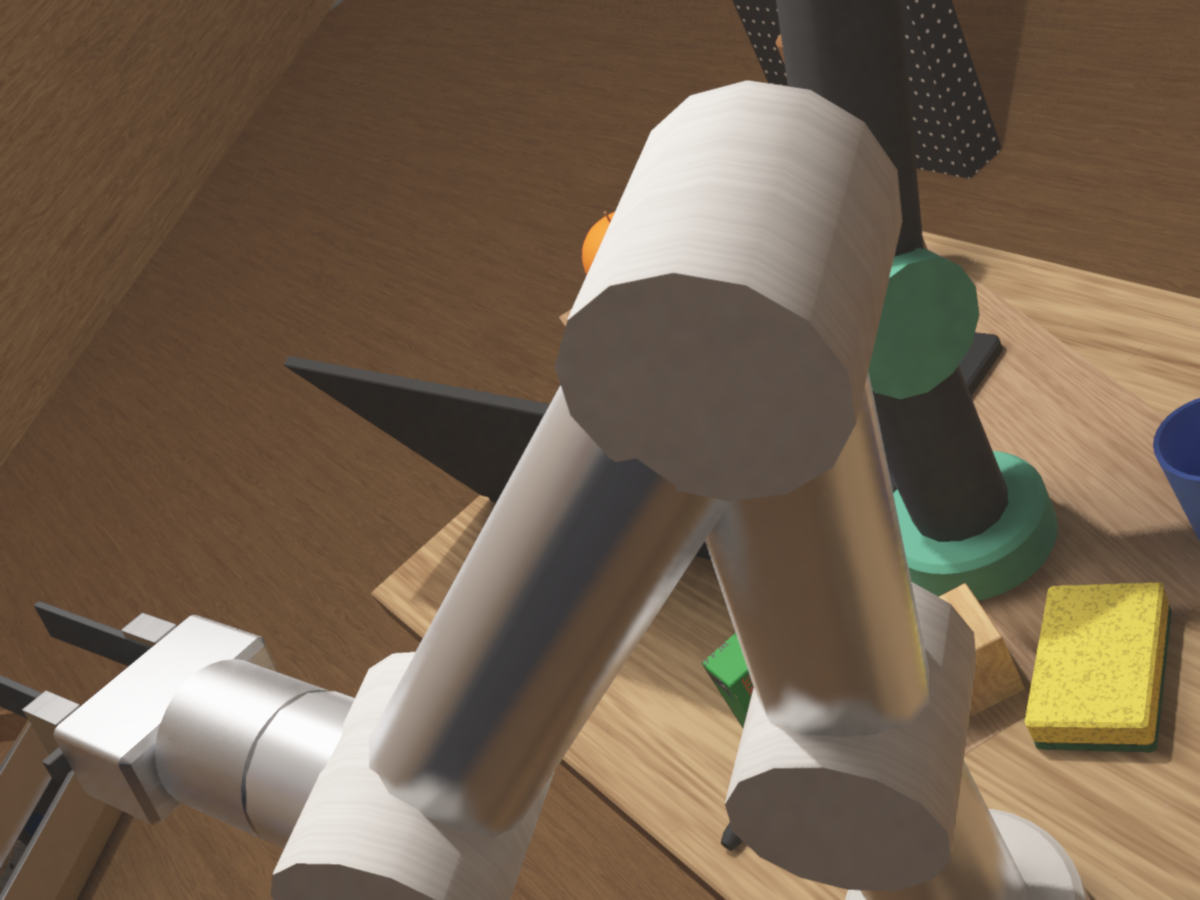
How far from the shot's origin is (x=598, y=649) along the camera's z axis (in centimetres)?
51.1

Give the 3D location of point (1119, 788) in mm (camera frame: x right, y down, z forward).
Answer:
(268, 175, 754)

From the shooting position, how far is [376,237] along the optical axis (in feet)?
12.46

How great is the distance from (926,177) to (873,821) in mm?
2428

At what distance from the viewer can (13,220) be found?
3.98 meters

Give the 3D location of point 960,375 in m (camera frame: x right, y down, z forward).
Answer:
(0.205, -0.042, 0.833)

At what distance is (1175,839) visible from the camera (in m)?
0.72

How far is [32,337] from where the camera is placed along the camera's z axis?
156.47 inches

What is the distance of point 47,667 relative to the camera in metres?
2.99

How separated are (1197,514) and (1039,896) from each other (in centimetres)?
23.6

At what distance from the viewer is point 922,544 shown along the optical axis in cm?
89.1

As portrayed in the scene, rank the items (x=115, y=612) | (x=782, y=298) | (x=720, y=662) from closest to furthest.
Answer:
(x=782, y=298) < (x=720, y=662) < (x=115, y=612)

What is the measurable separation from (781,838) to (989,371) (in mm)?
518

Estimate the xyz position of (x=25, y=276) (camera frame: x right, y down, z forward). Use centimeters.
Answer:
(-156.6, -47.3, 398.9)

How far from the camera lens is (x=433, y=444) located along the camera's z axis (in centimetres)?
107.1

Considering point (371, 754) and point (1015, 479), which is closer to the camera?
point (371, 754)

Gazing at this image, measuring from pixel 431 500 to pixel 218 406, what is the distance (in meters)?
0.93

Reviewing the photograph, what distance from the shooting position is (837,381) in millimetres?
417

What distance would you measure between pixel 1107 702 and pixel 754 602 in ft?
1.07

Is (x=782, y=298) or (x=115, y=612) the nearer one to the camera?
(x=782, y=298)

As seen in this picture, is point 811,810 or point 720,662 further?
point 720,662

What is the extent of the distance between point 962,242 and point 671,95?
2.57 metres

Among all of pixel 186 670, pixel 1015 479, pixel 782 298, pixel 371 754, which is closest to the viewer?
pixel 782 298
